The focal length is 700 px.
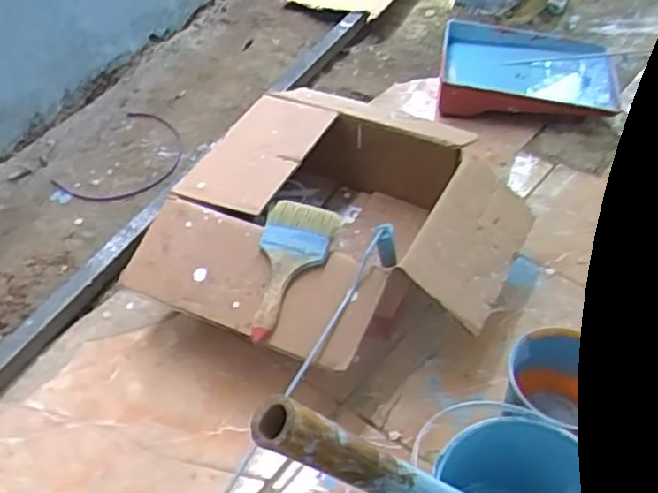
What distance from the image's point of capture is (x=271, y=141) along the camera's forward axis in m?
1.090

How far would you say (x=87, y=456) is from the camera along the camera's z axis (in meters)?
0.898

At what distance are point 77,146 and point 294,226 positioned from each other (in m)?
0.660

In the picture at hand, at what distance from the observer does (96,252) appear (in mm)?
1119

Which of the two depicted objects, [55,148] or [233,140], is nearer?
[233,140]

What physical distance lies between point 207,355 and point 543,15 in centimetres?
117.2

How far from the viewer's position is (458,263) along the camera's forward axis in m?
0.960

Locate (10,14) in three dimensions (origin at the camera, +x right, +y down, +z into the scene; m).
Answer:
(-0.545, -0.397, 1.201)

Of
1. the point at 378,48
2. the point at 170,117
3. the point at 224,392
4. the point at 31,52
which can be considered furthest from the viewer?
the point at 378,48

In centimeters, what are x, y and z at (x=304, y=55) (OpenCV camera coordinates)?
(-5.4, -42.5, 156.1)

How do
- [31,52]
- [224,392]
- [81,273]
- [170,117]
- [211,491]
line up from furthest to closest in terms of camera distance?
1. [170,117]
2. [31,52]
3. [81,273]
4. [224,392]
5. [211,491]

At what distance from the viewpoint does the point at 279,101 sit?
117.6cm

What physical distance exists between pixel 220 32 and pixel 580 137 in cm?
87.5

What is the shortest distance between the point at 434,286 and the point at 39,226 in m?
0.698

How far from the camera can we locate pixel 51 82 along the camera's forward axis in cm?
135.8

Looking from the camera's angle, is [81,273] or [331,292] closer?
[331,292]

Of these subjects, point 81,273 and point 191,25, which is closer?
point 81,273

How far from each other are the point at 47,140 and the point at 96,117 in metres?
0.108

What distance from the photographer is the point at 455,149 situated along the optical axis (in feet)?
3.598

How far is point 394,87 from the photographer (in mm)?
1484

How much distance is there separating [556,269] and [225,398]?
0.554 m

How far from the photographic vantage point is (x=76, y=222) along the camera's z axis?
3.981 feet

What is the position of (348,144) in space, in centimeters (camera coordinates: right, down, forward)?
(3.3, -16.7, 114.8)
